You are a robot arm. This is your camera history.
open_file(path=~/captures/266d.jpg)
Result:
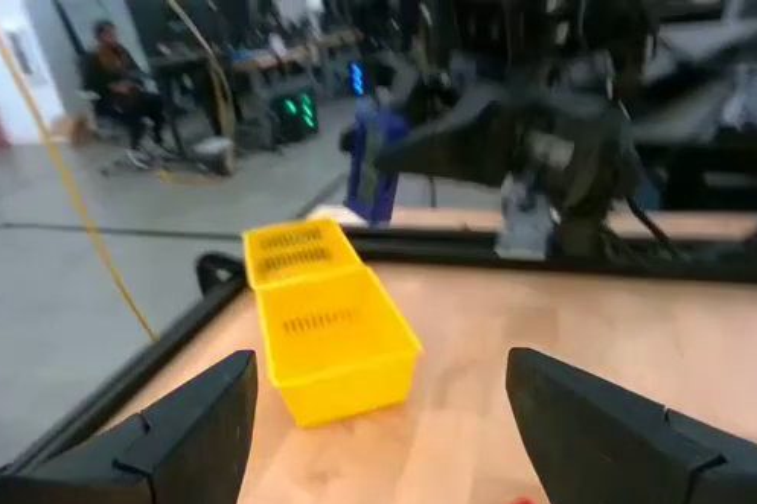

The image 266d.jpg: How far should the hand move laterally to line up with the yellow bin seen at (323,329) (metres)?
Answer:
Left 0.022 m
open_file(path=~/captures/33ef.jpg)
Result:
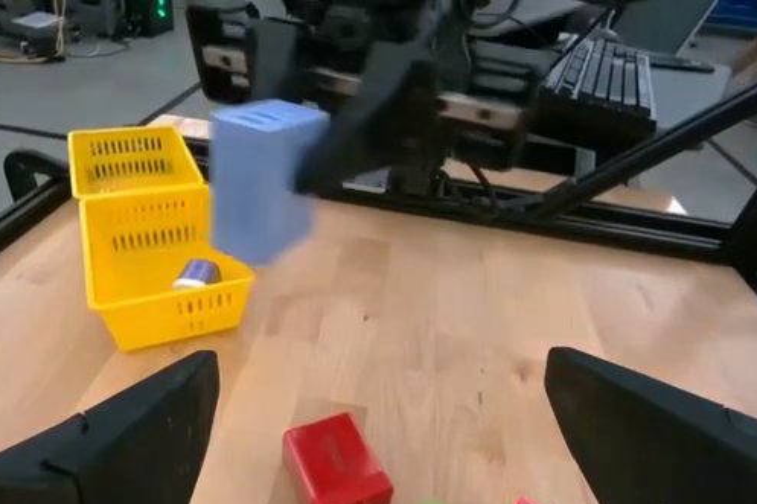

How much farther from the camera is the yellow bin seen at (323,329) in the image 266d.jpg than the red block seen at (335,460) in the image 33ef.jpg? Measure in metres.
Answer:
0.219 m
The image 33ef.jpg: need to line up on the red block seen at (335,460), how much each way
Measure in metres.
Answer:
Left 0.010 m, down 0.136 m
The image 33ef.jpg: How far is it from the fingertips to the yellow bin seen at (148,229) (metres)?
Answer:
About 0.392 m
